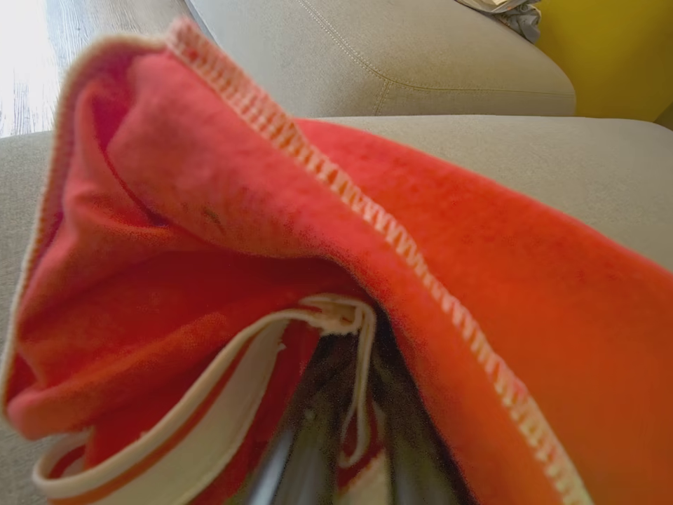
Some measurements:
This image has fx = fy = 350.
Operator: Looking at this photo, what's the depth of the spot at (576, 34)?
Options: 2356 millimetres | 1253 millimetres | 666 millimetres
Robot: 666 millimetres
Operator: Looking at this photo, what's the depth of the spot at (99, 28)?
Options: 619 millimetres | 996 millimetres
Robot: 996 millimetres
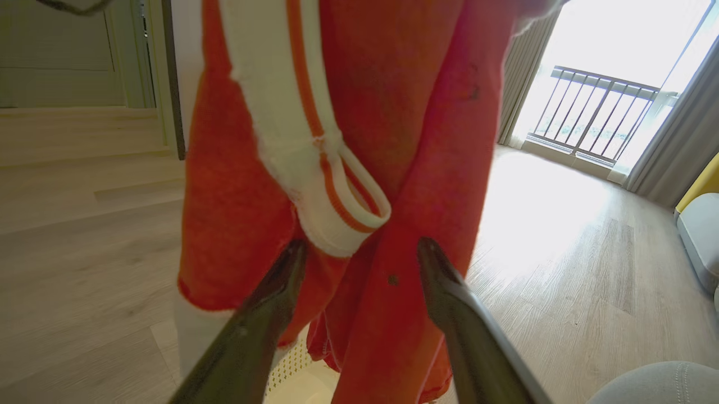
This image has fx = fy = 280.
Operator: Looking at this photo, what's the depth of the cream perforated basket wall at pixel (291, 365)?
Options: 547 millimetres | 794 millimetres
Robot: 547 millimetres
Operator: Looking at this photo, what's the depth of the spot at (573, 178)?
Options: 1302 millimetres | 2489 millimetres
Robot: 2489 millimetres
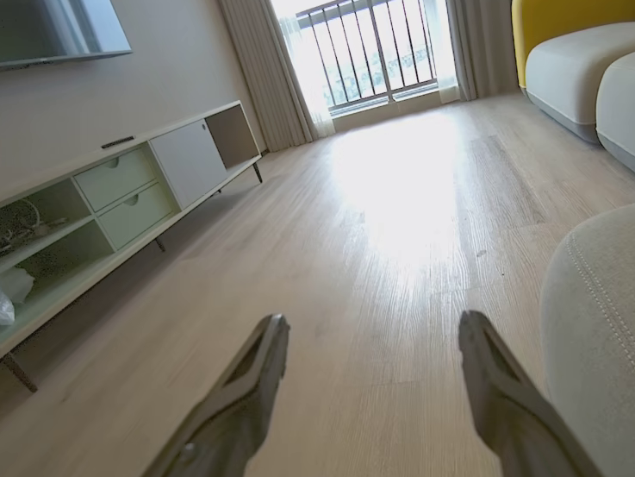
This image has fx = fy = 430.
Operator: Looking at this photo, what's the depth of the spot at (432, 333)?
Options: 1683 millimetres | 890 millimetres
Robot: 890 millimetres
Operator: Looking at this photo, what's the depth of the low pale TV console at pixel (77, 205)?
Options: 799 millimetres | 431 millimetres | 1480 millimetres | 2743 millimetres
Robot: 1480 millimetres
